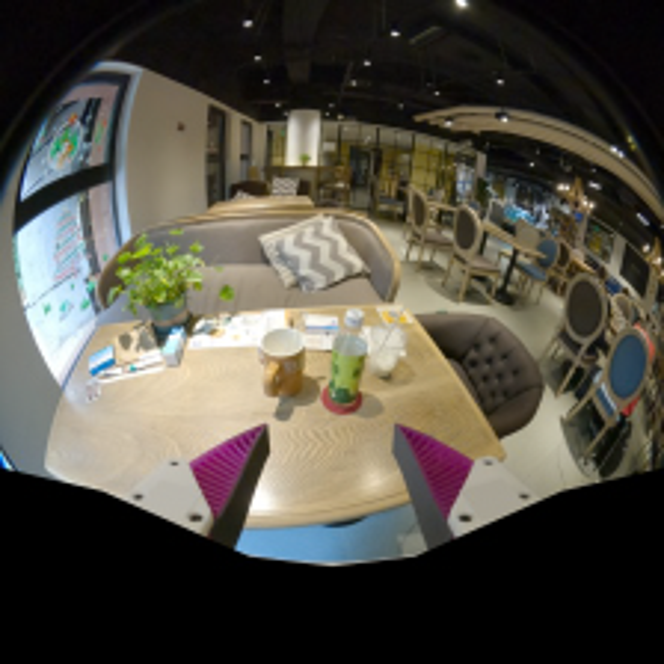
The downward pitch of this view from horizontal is 37°.
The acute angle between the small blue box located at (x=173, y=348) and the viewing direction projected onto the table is 16°.
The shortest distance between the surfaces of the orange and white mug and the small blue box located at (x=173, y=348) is 0.25 m.
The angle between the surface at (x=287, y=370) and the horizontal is 88°.
